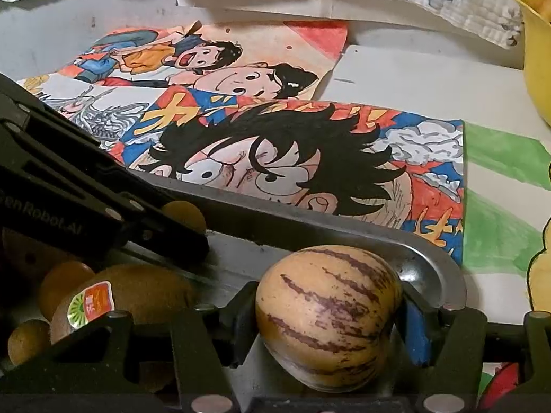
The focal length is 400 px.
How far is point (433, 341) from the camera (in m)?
0.094
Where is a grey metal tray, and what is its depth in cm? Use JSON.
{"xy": [251, 233], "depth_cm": 20.9}
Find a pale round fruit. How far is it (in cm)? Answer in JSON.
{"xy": [328, 305], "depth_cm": 11.0}
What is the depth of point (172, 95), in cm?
33.4
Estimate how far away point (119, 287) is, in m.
0.125
